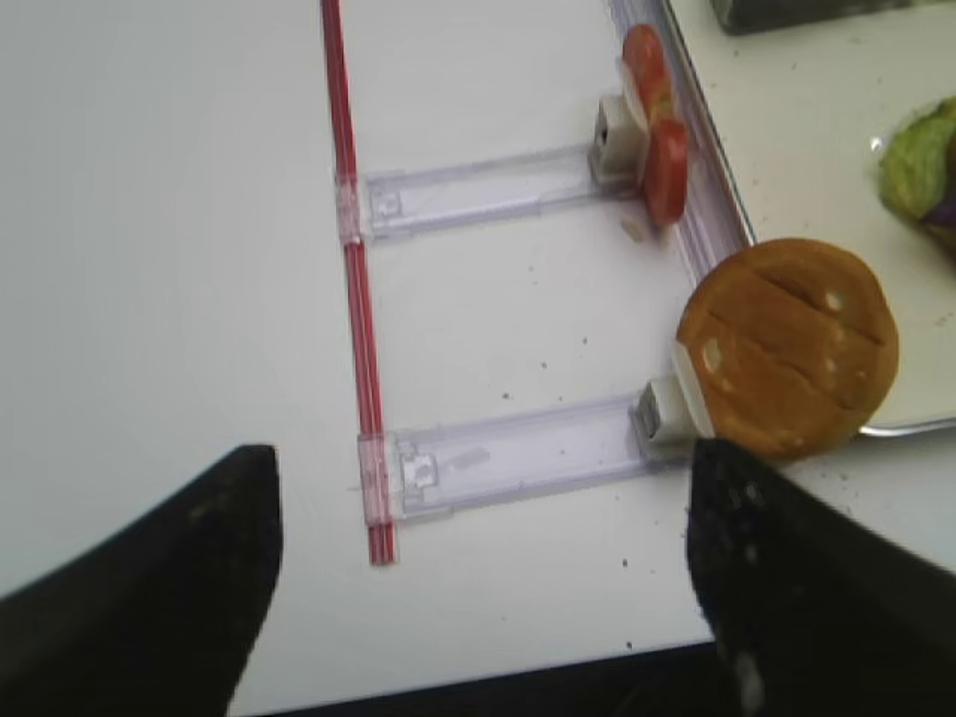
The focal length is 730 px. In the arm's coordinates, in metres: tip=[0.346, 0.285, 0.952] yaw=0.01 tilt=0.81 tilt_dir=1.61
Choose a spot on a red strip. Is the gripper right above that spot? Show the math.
Red strip: at (360, 299)
Going straight down, the gripper lands at: (493, 597)
Offset right in the picture ≈ -0.063 m
Offset up in the picture ≈ 0.138 m
Picture right, in the arm's axes = (cos(yaw), sin(yaw)) = (cos(0.01), sin(0.01)) = (1.000, 0.010)
Picture up, in the arm's axes = (-sin(yaw), cos(yaw)) = (-0.010, 1.000)
Move = offset right × picture right + offset up × picture up = -0.063 × (1.000, 0.010) + 0.138 × (-0.010, 1.000) = (-0.064, 0.137) m
New position = tip + move = (0.346, 0.285) + (-0.064, 0.137) = (0.282, 0.422) m
Distance to move = √((-0.064)² + 0.137²) = 0.151 m
Lined up (within 0.02 m)? 0.151 ≥ 0.02, so no
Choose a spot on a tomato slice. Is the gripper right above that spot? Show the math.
Tomato slice: at (665, 171)
Going straight down, the gripper lands at: (493, 597)
Offset right in the picture ≈ 0.078 m
Offset up in the picture ≈ 0.168 m
Picture right, in the arm's axes = (cos(yaw), sin(yaw)) = (cos(0.01), sin(0.01)) = (1.000, 0.010)
Picture up, in the arm's axes = (-sin(yaw), cos(yaw)) = (-0.010, 1.000)
Move = offset right × picture right + offset up × picture up = 0.078 × (1.000, 0.010) + 0.168 × (-0.010, 1.000) = (0.076, 0.169) m
New position = tip + move = (0.346, 0.285) + (0.076, 0.169) = (0.422, 0.454) m
Distance to move = √(0.076² + 0.169²) = 0.185 m
Lined up (within 0.02 m)? 0.185 ≥ 0.02, so no
